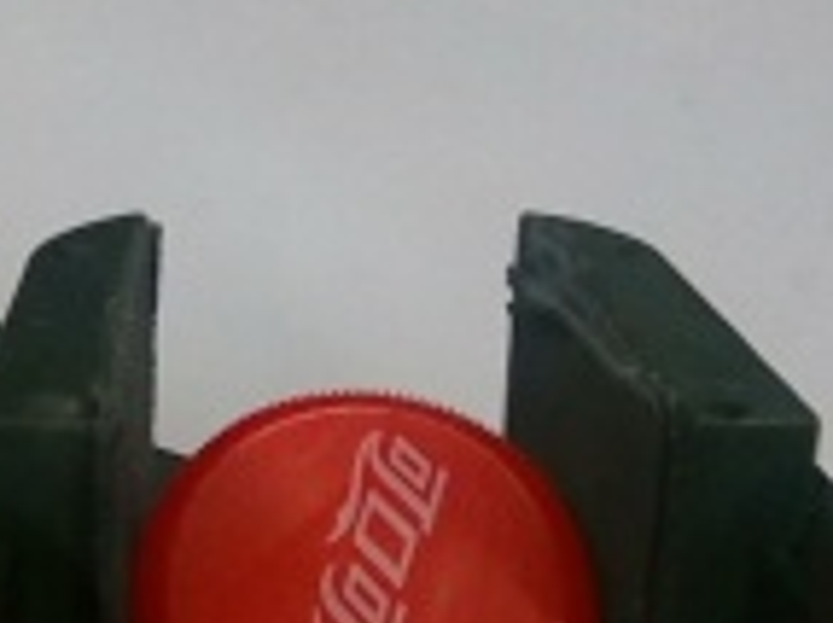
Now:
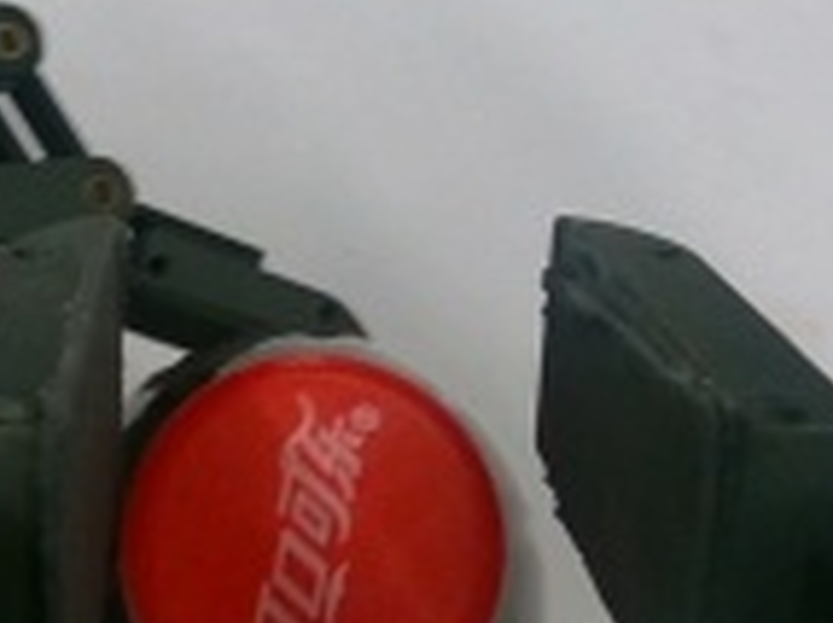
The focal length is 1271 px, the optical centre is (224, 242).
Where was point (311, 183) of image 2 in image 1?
hidden
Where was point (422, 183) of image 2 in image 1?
hidden
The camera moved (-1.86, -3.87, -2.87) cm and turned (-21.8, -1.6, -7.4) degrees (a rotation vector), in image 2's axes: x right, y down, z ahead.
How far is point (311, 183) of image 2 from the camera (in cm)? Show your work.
Match in image 1: hidden, so can't triangulate
Depth ≈ 31.3 cm
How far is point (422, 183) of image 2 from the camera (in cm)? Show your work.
Match in image 1: hidden, so can't triangulate
Depth ≈ 31.2 cm
